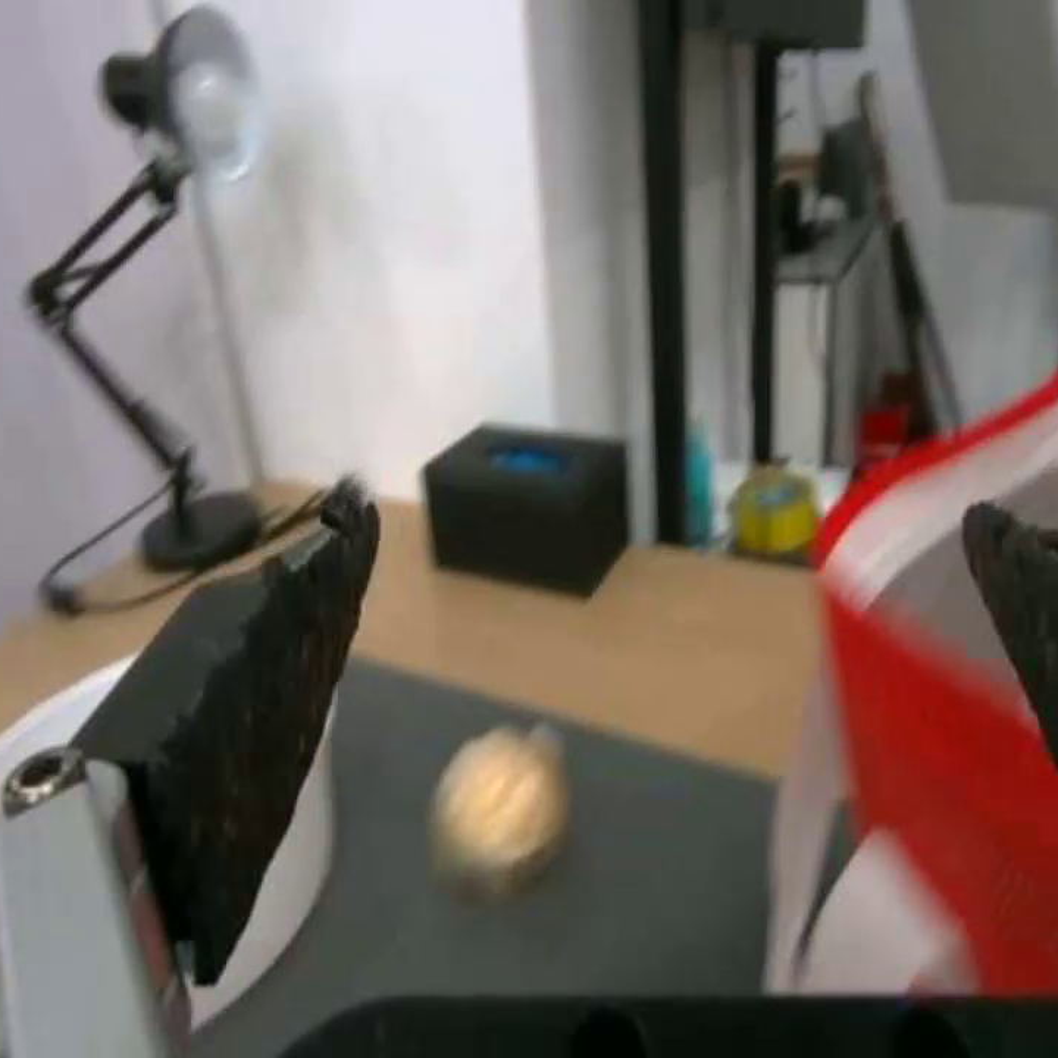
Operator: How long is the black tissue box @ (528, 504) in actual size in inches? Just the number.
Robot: 8.7
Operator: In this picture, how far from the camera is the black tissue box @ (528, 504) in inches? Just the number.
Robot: 29.1
